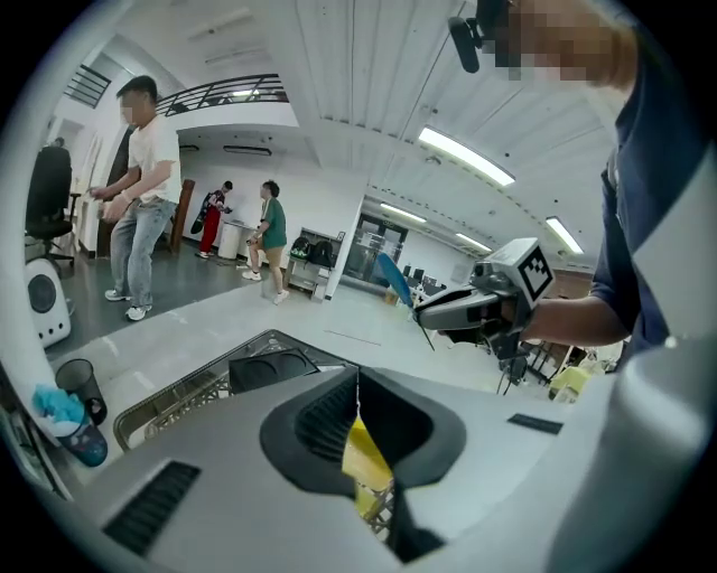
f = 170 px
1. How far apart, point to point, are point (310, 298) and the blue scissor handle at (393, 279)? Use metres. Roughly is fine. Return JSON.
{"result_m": 3.2}
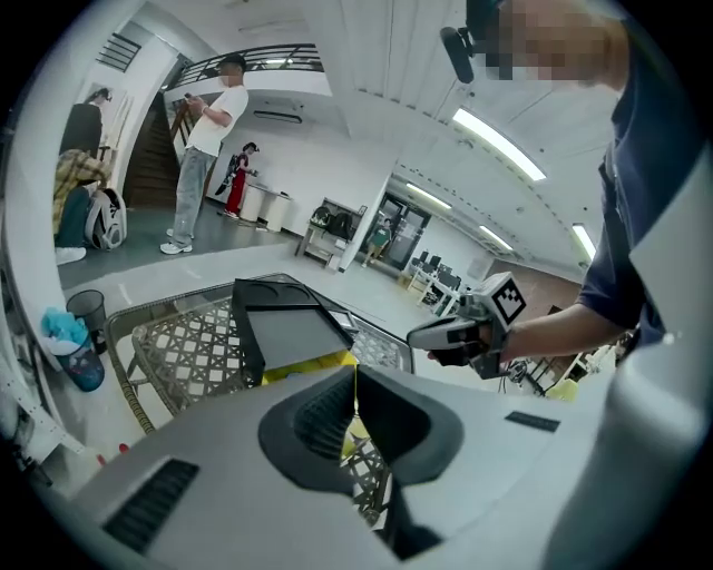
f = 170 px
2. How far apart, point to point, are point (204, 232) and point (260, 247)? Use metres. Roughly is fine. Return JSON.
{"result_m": 0.7}
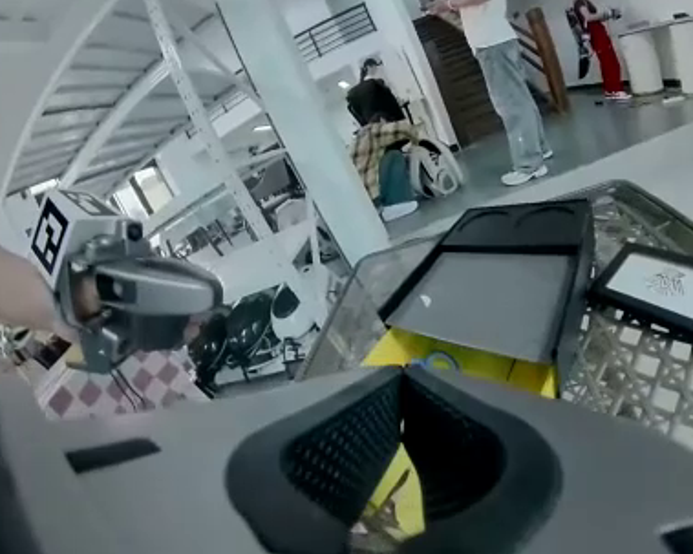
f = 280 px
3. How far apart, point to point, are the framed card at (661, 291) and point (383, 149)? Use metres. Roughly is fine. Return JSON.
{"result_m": 1.8}
